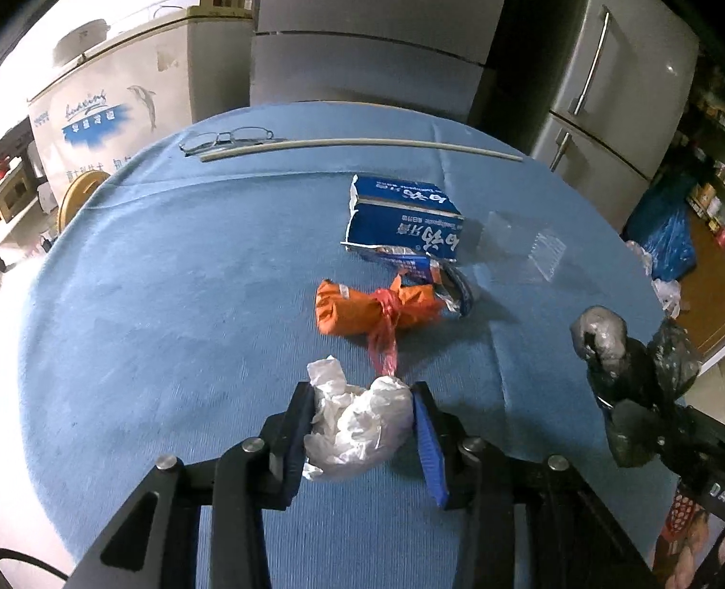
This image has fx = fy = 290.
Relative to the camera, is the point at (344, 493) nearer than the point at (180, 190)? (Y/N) Y
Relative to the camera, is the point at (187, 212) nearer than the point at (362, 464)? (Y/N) N
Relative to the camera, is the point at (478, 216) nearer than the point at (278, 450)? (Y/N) N
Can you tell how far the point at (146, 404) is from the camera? The photo places the point at (146, 404) at a depth of 0.133 m.
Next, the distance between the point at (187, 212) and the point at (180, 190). The 3D distance between the point at (187, 212) and the point at (180, 190) comes to 0.051 m.
